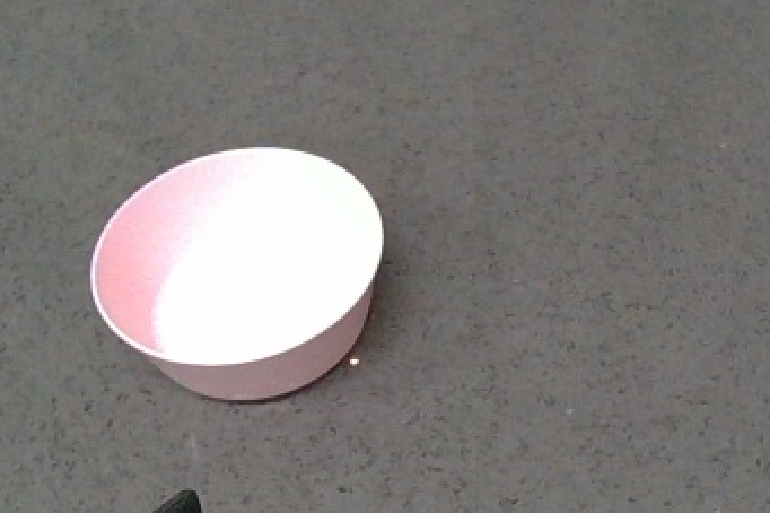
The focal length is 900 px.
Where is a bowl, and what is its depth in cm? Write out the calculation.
Position in the image: (238, 272)
Endpoints: (100, 235), (369, 303)
Apparent size = √((369 - 100)² + (303 - 235)²) = 277 px
Real size ≈ 11.9 cm
Distance from the camera = focal length × real size / apparent size = 900 × 11.9 / 277 = 38.7 cm
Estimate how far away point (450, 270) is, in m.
0.428
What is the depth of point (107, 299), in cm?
35.9
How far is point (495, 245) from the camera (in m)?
0.439
